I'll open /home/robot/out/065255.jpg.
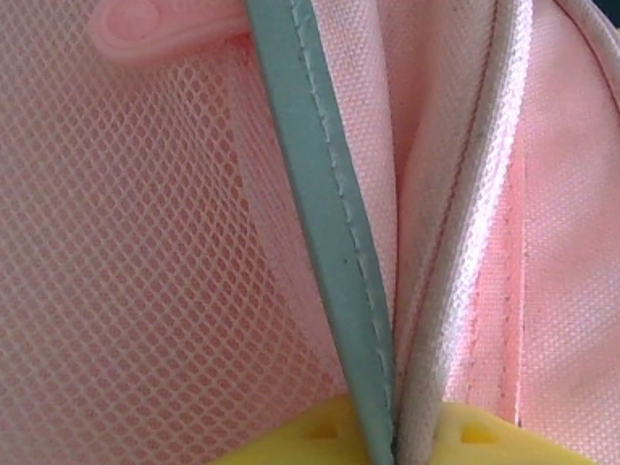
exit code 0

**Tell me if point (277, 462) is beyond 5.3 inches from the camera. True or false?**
False.

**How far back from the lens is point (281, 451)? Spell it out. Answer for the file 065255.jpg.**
Three inches.

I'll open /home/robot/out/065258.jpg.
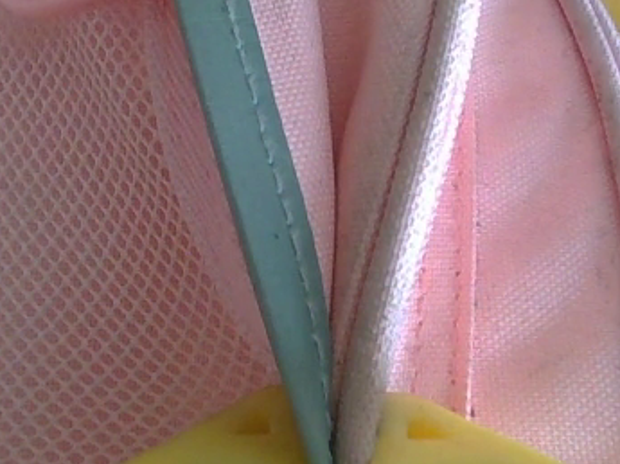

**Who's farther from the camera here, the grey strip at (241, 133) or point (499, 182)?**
Point (499, 182).

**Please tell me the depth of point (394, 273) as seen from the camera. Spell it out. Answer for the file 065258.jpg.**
Three inches.

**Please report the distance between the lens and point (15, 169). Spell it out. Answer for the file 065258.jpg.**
Four inches.

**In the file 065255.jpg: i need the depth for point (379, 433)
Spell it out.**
Three inches.

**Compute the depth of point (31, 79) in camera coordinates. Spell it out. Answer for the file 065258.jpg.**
Four inches.

